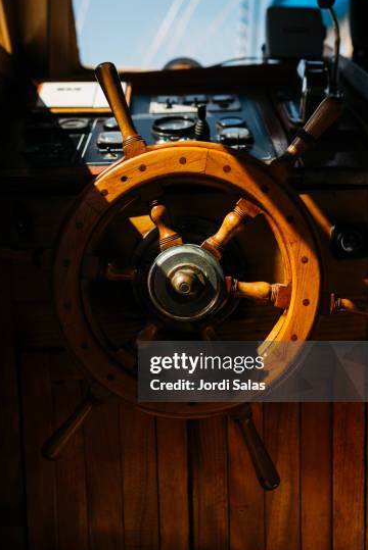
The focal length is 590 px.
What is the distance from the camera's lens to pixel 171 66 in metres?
2.04

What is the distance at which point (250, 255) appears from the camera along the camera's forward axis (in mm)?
1294

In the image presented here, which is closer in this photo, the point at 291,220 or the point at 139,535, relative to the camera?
the point at 291,220

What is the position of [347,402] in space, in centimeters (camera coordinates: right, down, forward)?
(38, 30, 140)

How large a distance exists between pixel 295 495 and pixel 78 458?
53 cm

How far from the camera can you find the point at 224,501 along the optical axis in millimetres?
1432

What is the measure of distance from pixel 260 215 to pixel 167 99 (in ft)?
1.72

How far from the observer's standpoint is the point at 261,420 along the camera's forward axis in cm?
141

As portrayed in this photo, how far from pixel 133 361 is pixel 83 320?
12 cm

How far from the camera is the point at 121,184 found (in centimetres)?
99

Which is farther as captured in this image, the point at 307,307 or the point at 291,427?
the point at 291,427

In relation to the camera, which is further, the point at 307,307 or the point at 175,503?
the point at 175,503

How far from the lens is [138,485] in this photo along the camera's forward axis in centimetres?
143

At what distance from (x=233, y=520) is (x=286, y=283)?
0.72 metres

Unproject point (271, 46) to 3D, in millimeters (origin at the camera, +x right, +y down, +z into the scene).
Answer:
(256, -670, 1722)

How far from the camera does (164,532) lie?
144 cm

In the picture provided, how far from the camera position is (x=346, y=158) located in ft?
4.28

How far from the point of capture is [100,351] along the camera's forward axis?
1.02 m

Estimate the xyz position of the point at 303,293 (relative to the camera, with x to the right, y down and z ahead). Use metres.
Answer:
(0.20, 0.03, 1.01)

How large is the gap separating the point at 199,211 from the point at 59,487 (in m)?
0.74

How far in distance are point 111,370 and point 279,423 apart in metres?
0.55
